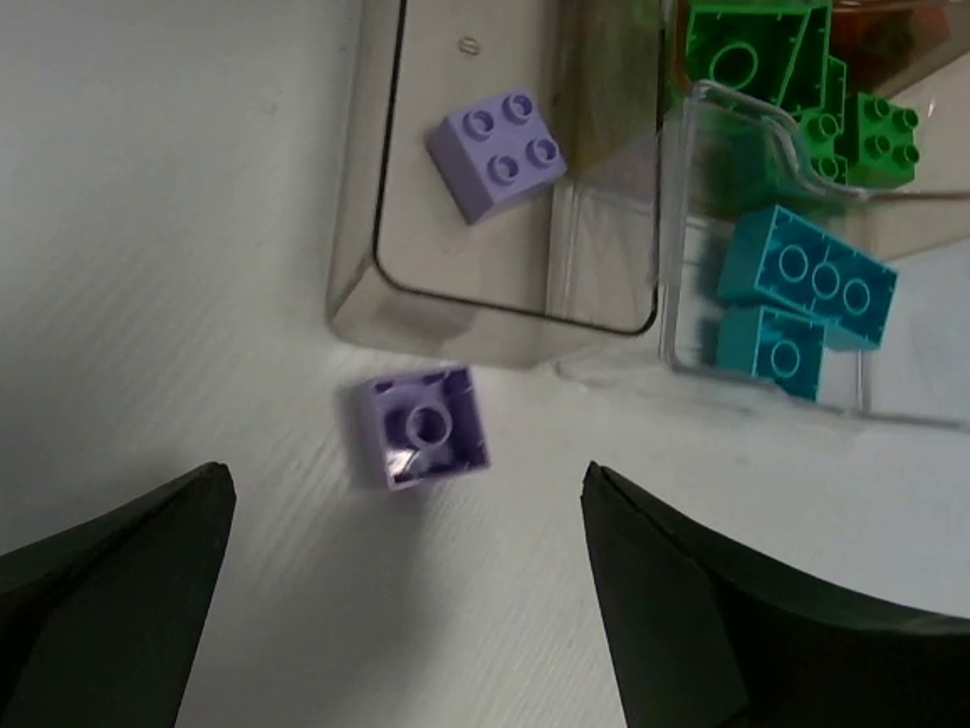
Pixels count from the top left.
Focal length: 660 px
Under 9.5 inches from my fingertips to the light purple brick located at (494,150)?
Yes.

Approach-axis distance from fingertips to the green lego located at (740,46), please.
Roughly 4.5 inches.

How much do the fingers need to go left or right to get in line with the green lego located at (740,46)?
3.6 inches to the right.

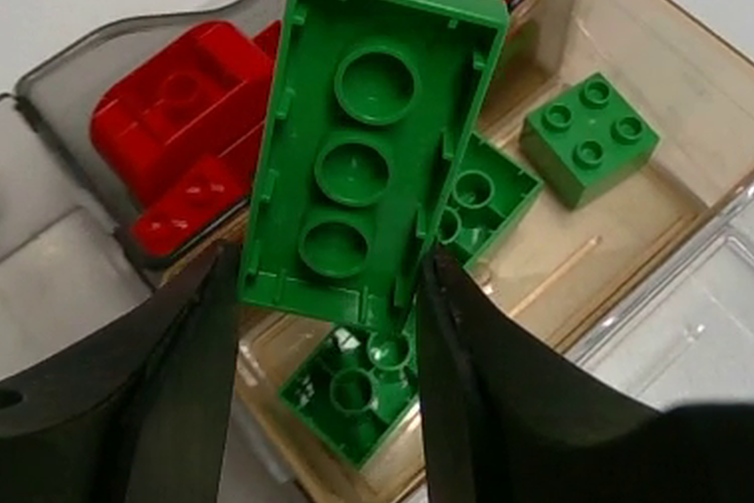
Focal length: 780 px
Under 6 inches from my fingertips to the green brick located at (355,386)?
Yes.

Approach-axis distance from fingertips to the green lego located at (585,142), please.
Roughly 3.3 inches.

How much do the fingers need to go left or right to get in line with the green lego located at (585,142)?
3.0 inches to the right.

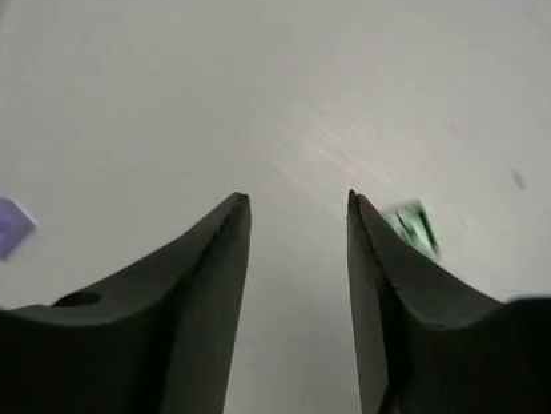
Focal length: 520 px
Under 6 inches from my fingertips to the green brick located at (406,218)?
No.

